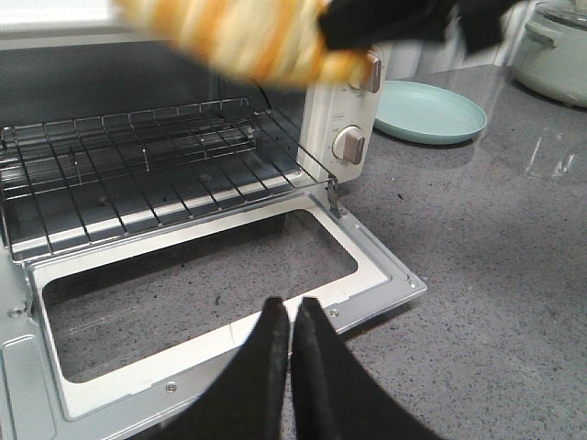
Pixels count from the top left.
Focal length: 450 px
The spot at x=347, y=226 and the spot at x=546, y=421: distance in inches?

7.9 inches.

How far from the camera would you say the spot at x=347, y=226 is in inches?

15.8 inches.

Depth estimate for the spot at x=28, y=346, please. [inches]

10.9 inches.

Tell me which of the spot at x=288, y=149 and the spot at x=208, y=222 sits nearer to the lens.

The spot at x=208, y=222.

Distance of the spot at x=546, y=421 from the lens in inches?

12.2 inches.

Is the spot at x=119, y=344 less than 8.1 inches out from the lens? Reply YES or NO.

NO.

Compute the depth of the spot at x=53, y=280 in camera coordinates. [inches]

12.6 inches.

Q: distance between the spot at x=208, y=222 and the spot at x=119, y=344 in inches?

4.6 inches.

